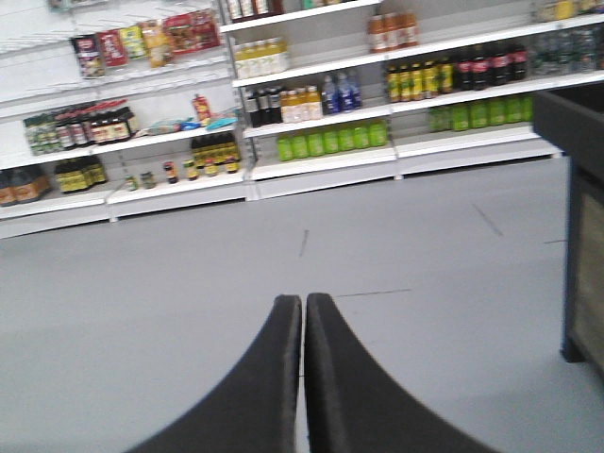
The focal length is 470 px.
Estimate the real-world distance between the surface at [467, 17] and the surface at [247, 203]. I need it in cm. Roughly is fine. 172 cm
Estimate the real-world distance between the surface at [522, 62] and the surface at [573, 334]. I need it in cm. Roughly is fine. 188 cm
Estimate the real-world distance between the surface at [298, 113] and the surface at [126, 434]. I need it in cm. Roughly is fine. 194 cm
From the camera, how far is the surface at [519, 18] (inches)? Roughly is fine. 110 in
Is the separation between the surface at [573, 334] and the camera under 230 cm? Yes
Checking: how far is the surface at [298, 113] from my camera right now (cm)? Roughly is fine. 277 cm
